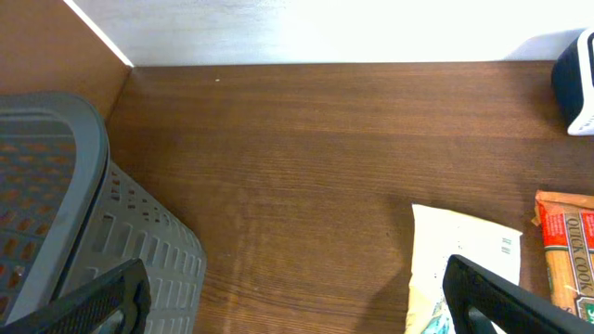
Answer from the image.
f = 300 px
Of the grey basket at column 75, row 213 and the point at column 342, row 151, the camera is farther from the point at column 342, row 151.
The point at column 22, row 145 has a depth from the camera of 28.6 centimetres.
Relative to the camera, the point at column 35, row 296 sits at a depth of 15.3 centimetres.
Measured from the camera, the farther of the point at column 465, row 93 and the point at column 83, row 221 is the point at column 465, row 93.
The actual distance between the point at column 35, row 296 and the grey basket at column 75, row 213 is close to 4.4 centimetres.
